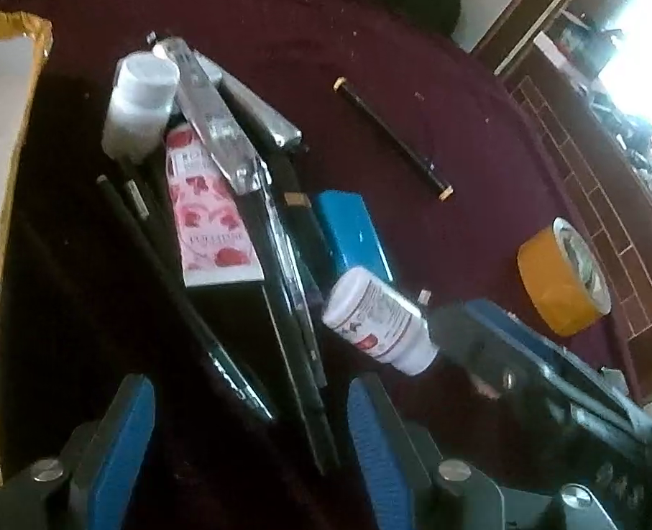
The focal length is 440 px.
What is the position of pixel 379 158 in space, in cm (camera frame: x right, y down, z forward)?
(4.6, -8.6, 35.3)

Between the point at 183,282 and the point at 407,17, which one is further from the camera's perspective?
the point at 407,17

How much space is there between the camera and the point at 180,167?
0.209 m

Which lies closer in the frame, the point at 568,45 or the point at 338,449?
the point at 338,449

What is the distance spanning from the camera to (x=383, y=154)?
1.178 ft

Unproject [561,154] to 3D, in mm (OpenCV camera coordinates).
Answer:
(712, -321, 1155)

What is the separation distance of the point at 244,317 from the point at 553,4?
5.878 ft

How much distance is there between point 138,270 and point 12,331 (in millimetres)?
64

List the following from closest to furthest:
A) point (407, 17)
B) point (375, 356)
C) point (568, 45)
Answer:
point (375, 356) < point (407, 17) < point (568, 45)

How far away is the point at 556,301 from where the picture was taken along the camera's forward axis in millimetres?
354

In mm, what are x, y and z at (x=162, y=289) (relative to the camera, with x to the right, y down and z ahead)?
(-72, 11, 185)

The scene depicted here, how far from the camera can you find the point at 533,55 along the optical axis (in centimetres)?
134.4

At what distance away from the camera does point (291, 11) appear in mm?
457

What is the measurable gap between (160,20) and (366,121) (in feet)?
0.658

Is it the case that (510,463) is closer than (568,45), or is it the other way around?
(510,463)

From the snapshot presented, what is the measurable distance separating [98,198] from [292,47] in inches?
11.26

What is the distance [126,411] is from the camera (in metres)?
0.089

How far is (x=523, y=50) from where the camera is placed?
55.26 inches

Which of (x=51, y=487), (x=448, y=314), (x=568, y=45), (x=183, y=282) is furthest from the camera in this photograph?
(x=568, y=45)

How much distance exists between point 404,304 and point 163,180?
0.136 meters

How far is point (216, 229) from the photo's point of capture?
0.200 m

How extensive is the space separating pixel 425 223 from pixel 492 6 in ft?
5.685

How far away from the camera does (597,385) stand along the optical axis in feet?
0.563
